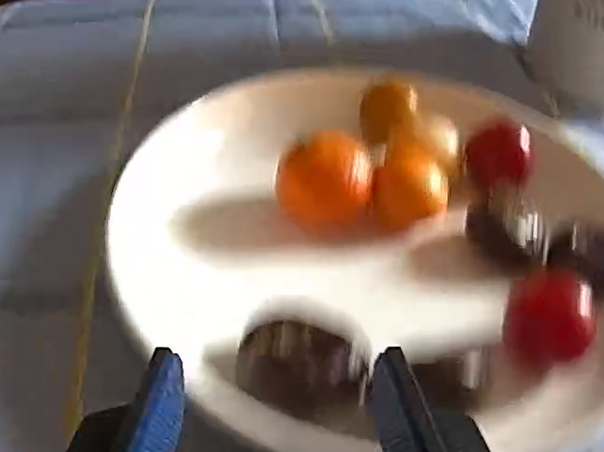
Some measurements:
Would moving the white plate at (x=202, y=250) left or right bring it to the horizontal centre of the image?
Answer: right
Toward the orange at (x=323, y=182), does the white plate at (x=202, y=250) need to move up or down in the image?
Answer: up
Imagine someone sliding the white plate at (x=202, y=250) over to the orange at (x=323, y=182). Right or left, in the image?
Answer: right
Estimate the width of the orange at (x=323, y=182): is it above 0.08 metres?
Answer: no
